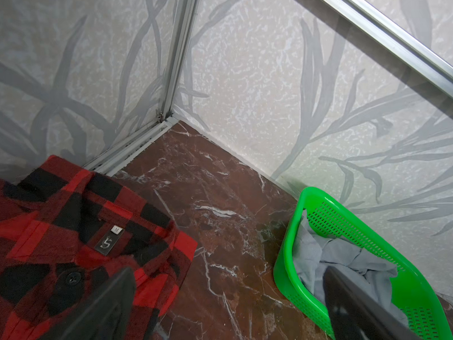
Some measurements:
Operator: If the robot picked up the small label at <104, 246>, would it need to carry it left or right to reach the red-and-black plaid flannel shirt at <32, 227>?
A: left
B: right
Robot: A
Operator: Would the gripper's fingertips be short of the red-and-black plaid flannel shirt at <32, 227> after a 2 inches push forward?
A: Yes
B: No
Robot: A
